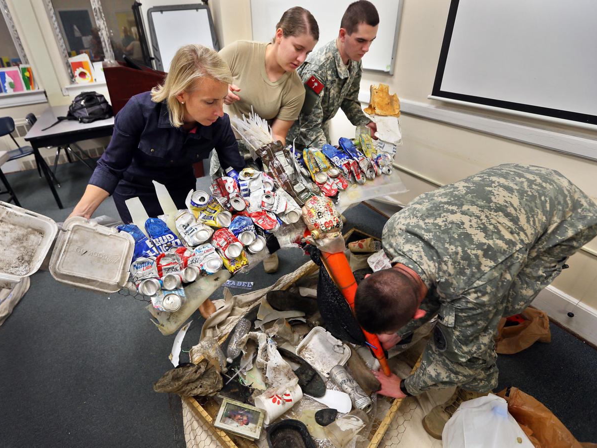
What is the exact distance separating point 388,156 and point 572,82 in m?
1.01

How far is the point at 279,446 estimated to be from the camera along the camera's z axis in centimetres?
120

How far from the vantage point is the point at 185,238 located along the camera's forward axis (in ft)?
4.34

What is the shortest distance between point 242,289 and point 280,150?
1.09 meters

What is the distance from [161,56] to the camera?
13.2 ft

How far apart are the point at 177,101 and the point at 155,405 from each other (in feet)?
4.88

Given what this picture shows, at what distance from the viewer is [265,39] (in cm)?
391

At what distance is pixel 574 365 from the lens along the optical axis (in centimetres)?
186

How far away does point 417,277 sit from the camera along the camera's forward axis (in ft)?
3.48

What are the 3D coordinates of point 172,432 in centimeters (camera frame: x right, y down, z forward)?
(-61, 101, 153)

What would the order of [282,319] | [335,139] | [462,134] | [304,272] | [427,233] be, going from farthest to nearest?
[335,139] > [462,134] > [304,272] > [282,319] > [427,233]

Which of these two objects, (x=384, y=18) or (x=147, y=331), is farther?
(x=384, y=18)

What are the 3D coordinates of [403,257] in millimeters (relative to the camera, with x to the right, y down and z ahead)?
(375, 120, 1126)

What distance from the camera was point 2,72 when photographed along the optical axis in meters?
3.51

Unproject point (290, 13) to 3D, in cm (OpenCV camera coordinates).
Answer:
(-4, -107, 161)

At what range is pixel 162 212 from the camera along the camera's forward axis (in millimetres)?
1769

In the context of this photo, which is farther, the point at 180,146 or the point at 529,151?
the point at 529,151

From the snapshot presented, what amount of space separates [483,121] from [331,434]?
208 cm

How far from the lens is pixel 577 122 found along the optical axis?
172 centimetres

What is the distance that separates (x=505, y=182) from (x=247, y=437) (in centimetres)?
142

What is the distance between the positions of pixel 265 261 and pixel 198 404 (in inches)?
48.1

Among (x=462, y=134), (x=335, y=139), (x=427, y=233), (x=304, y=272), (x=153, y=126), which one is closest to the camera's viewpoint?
(x=427, y=233)
